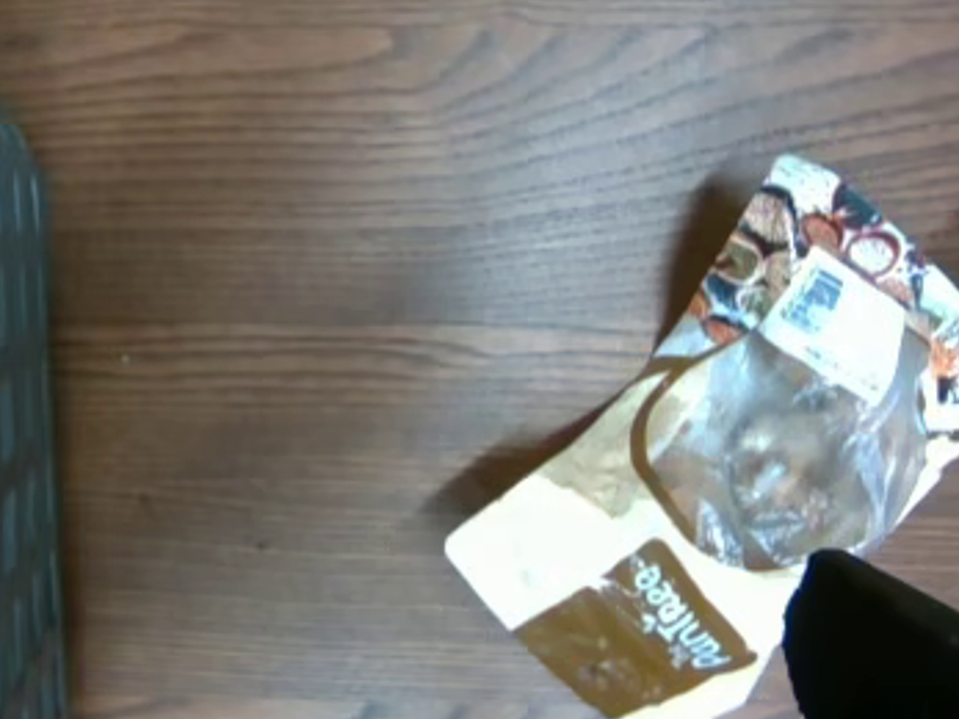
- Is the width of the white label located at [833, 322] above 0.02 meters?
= yes
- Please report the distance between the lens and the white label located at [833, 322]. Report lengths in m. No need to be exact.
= 0.32
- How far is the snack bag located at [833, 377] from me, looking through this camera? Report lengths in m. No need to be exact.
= 0.32
